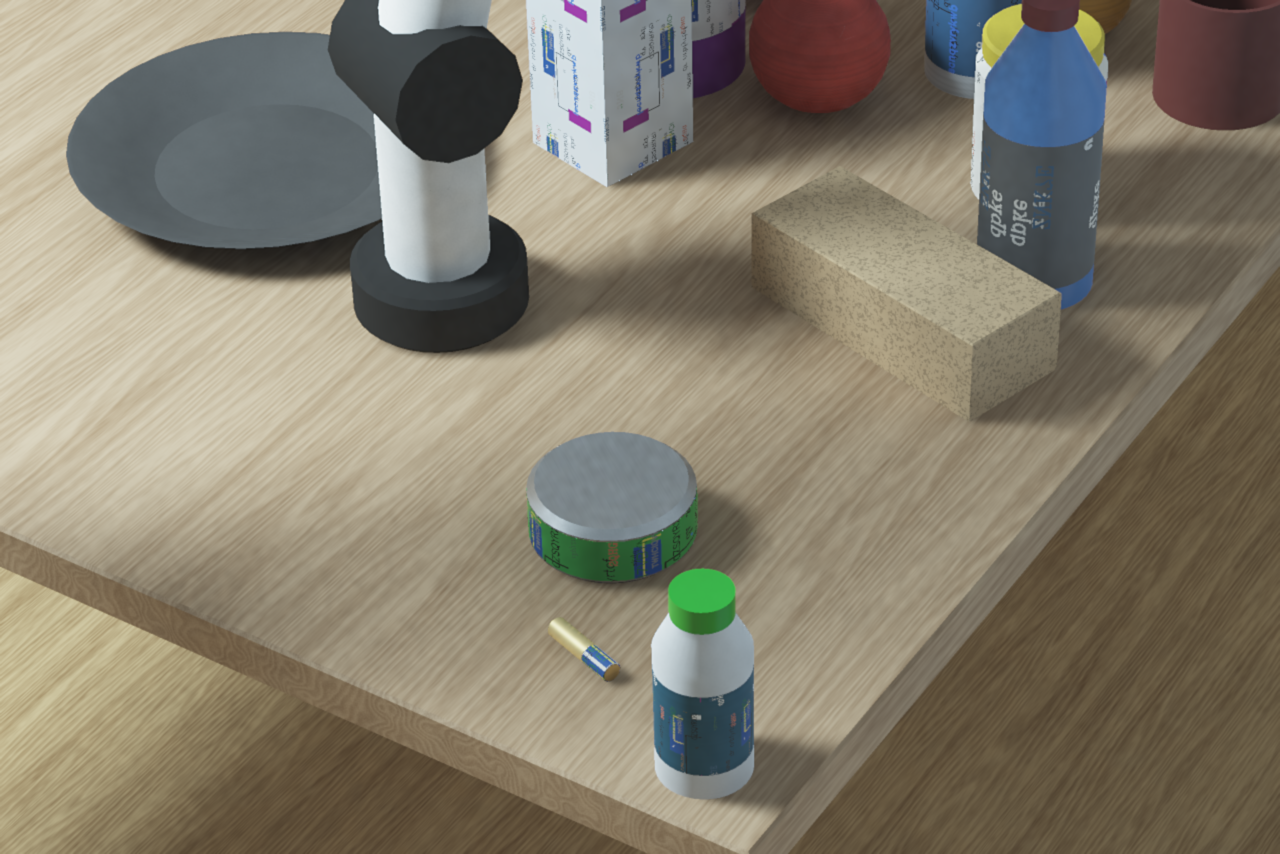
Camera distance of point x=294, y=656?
1.65 meters
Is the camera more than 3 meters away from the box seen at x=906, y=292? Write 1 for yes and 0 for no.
0
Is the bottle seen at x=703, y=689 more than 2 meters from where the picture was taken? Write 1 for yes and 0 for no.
0
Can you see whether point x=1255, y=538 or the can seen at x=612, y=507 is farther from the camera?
Point x=1255, y=538
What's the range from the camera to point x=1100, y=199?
1.94 meters
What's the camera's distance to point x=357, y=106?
2.02 meters
